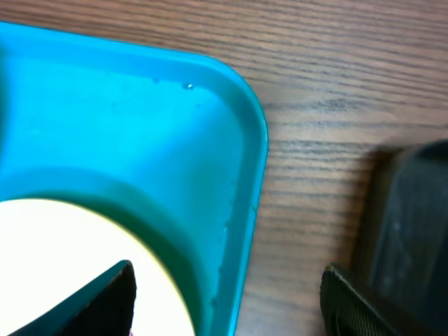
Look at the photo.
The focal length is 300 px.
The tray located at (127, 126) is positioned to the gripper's left.
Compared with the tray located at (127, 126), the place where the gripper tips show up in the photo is lower.
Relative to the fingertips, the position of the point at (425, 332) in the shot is lower.
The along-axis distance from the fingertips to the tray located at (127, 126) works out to 11 centimeters.
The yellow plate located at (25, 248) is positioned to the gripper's left.
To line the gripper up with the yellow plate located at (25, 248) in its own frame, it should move 13 centimeters left and 5 centimeters down.
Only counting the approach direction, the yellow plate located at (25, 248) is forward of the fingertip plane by 8 centimeters.
